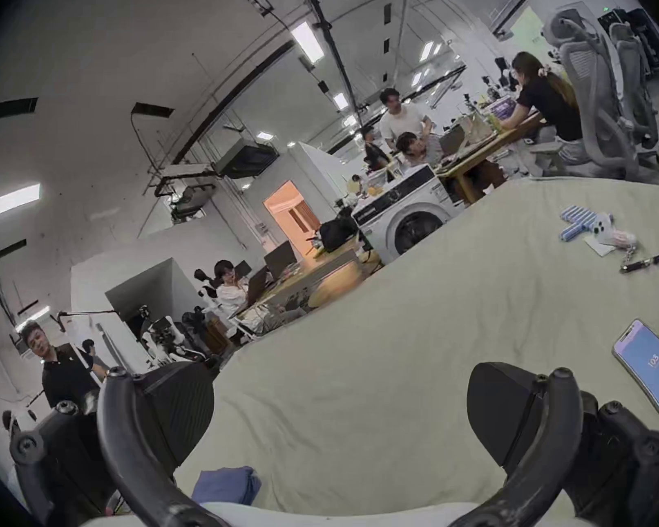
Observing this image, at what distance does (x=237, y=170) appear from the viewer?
5.198 meters

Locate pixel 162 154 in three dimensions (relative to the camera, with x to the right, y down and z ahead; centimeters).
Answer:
(-454.9, -285.7, 477.6)

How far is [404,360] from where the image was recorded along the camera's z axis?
49.4 cm

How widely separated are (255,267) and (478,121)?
6247mm

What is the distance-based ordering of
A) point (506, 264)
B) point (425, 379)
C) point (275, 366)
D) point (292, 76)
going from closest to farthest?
point (425, 379)
point (506, 264)
point (275, 366)
point (292, 76)

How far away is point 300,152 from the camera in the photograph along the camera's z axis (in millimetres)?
5986

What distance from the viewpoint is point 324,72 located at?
6.093m

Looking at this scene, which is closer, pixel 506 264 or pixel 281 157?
pixel 506 264

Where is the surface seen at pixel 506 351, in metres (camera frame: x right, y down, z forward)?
(0.312, 0.161, 0.316)

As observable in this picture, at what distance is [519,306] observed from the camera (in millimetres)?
365

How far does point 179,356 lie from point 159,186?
11.718 ft

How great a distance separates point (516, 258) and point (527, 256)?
34 millimetres

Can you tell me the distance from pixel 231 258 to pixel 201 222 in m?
1.327

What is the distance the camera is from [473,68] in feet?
12.158

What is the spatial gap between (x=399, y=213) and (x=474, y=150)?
628mm

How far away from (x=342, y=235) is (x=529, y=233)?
41.09 inches

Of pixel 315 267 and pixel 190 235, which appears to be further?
pixel 190 235

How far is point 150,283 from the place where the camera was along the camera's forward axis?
450.0cm

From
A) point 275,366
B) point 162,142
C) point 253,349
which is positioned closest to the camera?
point 275,366

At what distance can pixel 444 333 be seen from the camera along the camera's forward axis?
0.480m

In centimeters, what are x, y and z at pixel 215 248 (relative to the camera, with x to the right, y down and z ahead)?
(-300.7, -37.6, 564.0)

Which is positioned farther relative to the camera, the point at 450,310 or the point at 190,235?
the point at 190,235

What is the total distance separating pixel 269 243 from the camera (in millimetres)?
6519
